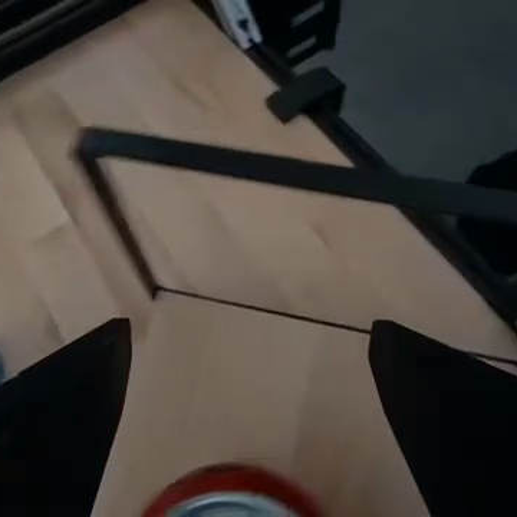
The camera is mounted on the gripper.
(1) Going by the picture from the wrist, should the gripper shift up or shift down to point at the red can at (224,494)?
Solution: down
(2) From the jaws, how far left or right is the red can at (224,494) (millimeters)? Use signs: + is left.
Solution: 7
